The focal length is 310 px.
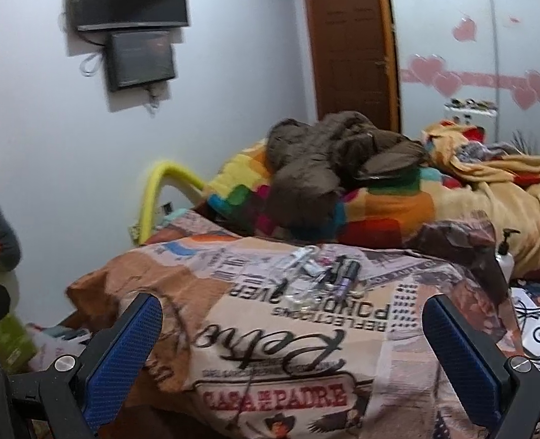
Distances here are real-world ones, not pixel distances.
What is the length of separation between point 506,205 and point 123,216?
5.188 ft

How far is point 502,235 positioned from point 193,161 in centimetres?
166.0

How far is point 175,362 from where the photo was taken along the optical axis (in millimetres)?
547

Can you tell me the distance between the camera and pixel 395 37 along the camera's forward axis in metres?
1.858

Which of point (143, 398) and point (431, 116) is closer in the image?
point (143, 398)

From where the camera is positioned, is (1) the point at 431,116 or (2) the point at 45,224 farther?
(1) the point at 431,116

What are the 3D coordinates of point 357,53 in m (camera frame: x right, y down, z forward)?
(0.826, -1.603, 2.598)

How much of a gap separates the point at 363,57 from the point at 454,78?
1.073 meters

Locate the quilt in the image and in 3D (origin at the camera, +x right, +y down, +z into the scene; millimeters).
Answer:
(289,361), at (29, 230, 463)

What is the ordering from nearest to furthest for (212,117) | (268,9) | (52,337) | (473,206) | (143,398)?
1. (143,398)
2. (473,206)
3. (52,337)
4. (212,117)
5. (268,9)

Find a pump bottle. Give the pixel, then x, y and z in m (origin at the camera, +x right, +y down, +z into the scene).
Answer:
[508, 253], at (0.518, 0.080, 0.528)

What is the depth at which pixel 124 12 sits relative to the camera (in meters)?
1.110

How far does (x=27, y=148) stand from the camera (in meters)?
0.958

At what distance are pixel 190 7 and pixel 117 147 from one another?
1.004 m

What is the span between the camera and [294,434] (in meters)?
0.402

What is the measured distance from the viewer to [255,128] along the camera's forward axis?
234.6 cm

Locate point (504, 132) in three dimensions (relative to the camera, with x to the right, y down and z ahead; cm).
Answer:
(171.1, -63.2, 173.2)

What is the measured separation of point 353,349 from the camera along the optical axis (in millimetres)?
451

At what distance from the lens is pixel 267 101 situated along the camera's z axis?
8.070 feet
